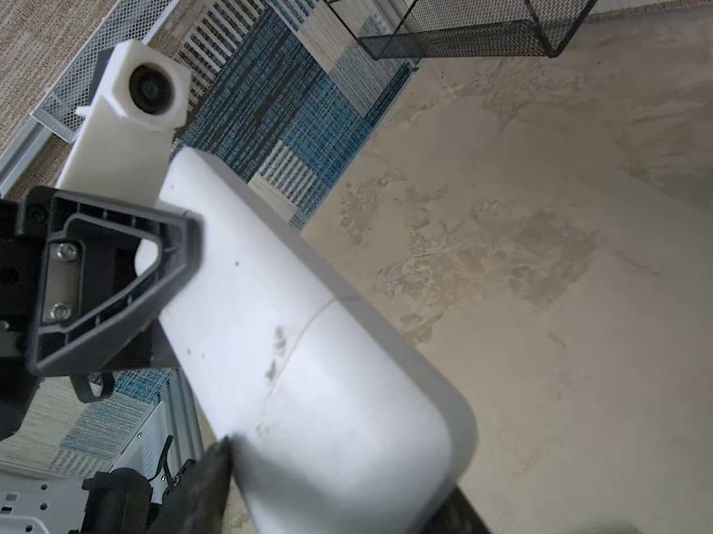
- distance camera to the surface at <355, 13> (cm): 67.2
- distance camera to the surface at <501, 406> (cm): 33.0
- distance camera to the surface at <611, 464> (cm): 27.2
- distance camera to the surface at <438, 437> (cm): 7.1
